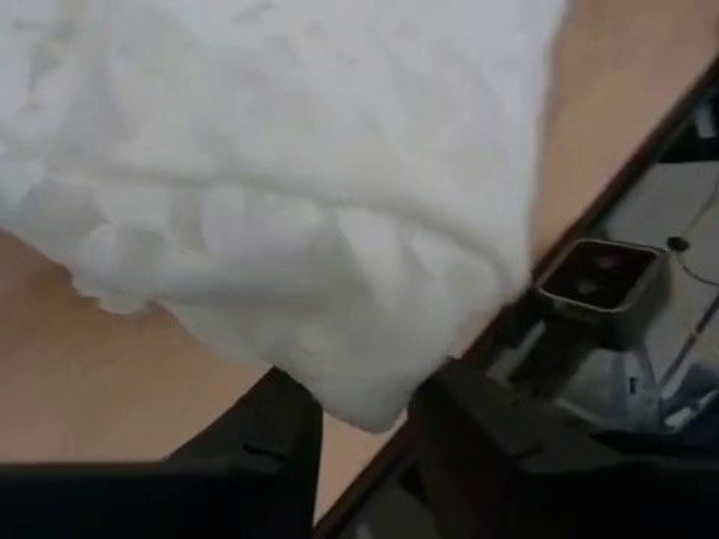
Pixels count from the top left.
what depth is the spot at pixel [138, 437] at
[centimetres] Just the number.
16.6
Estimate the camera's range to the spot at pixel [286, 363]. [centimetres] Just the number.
9.4
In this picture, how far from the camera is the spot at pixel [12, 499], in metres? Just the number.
0.033
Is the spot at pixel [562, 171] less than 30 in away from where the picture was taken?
yes
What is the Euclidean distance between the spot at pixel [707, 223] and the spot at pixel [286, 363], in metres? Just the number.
2.728
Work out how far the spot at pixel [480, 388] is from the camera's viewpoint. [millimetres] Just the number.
79
